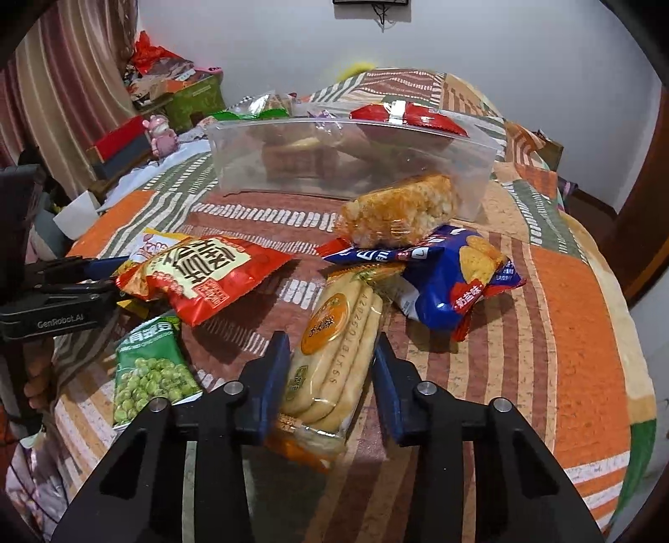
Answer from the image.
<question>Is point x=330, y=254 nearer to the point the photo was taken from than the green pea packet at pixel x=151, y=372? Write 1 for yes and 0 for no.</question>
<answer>0</answer>
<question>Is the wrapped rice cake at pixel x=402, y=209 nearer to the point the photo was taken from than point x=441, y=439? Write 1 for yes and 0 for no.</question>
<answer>0</answer>
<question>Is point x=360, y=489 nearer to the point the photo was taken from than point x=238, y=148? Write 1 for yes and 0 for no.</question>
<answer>1</answer>
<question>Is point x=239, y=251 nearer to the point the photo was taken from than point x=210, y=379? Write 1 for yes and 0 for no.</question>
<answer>0</answer>
